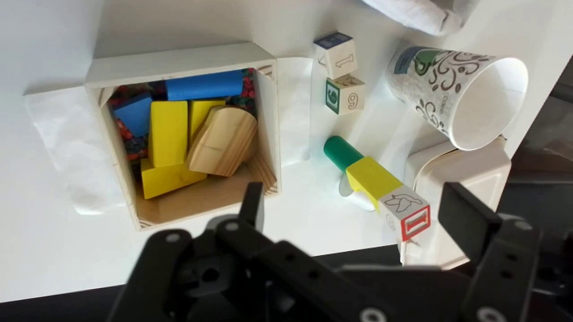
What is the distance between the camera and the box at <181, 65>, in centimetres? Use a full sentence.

The camera is separated from the box at <181, 65> by 24.0 cm.

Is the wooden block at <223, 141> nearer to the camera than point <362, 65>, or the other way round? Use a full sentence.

Point <362, 65> and the wooden block at <223, 141> differ in depth, and the closer of them is the wooden block at <223, 141>.

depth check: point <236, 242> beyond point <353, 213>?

No.

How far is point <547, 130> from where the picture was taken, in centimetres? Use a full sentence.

Point <547, 130> has a depth from the camera of 172.9 cm.

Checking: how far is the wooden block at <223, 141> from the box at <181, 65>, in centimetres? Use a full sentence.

The actual distance between the wooden block at <223, 141> and the box at <181, 65> is close to 8.4 cm.

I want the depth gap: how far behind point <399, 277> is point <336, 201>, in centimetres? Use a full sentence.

The difference in camera distance, point <336, 201> minus point <399, 277>, is 35.6 cm.

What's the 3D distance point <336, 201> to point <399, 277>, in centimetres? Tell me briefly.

Straight-line distance, point <336, 201> to point <399, 277>: 35.8 cm.

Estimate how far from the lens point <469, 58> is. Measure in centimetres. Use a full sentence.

The camera is separated from point <469, 58> by 28.9 cm.

